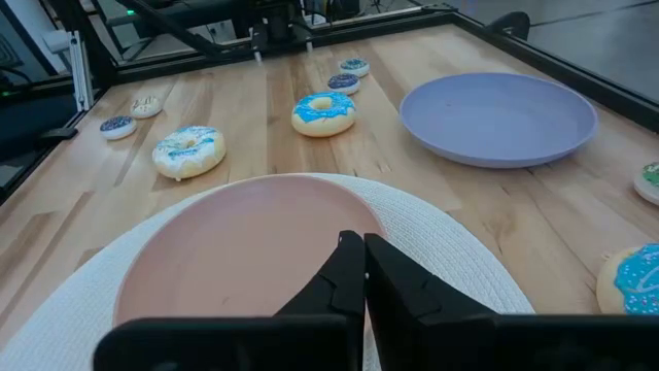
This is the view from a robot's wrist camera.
Is the spot at pixel <263, 259> at a shallower depth than the spot at pixel <564, 127>? Yes or no? -> Yes.
Depth of the spot at pixel <622, 181> from the viewer? -> Approx. 0.302 meters.
distance the spot at pixel <341, 79> and the spot at pixel <263, 259> -> Approx. 0.335 meters.
Between the spot at pixel <112, 200> and the spot at pixel <341, 79>, which is at greater depth? -> The spot at pixel <341, 79>.
How far away does the spot at pixel <183, 301> sit from the point where this was shot? -> Approx. 0.250 meters.
Let me know the depth of the spot at pixel <196, 23>. -> Approx. 0.988 meters.
I'd like to know the distance between the spot at pixel <622, 181> and the spot at pixel <183, 301>. -> Approx. 0.393 meters.
